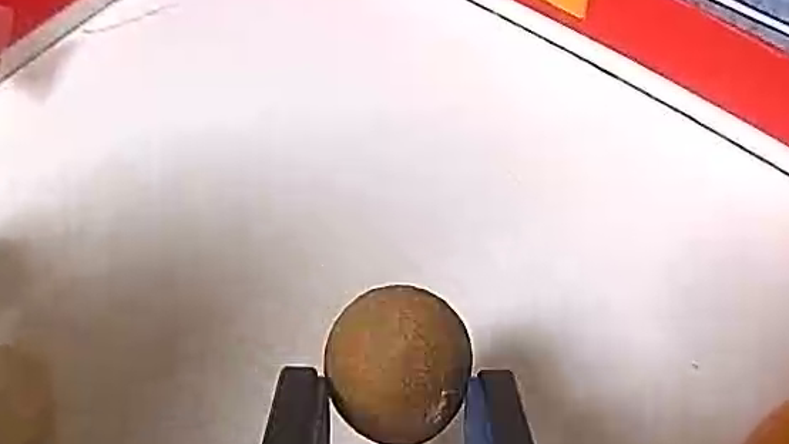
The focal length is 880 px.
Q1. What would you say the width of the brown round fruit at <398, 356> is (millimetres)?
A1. Maybe 19mm.

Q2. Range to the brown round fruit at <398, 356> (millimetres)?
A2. Around 112mm.

